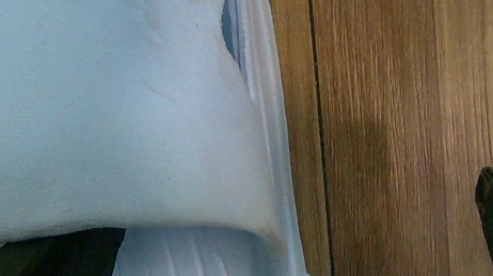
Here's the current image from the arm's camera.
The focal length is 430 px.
(1) Looking at the image, how far left or right of the fingertips is the slide at x=80, y=71?
Options: 0.040 m left | 0.040 m right
Solution: 0.040 m left
(2) From what the wrist cam shows, up or down to be dead-on the slide at x=80, y=71?
Options: up | down
Solution: up
